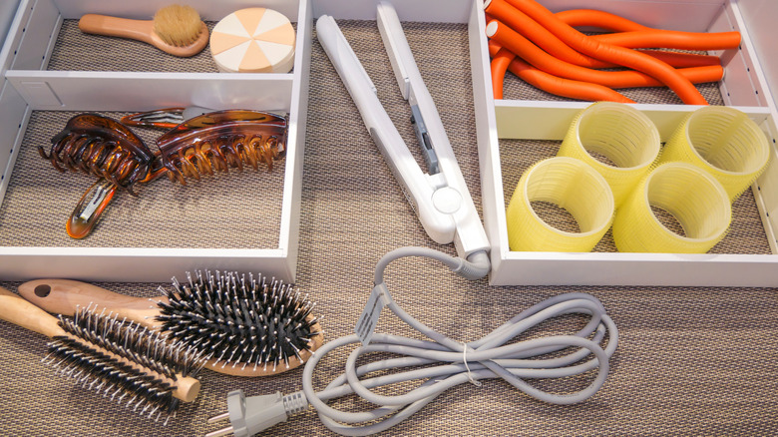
bigger of the orange foam curling rod @ (583,72) and the small wooden brush with pale bristles @ (157,30): the orange foam curling rod
direct distance the orange foam curling rod @ (583,72)–the small wooden brush with pale bristles @ (157,30): 33.3cm
the yellow velcro hair roller @ (682,206)_width: 6.2cm
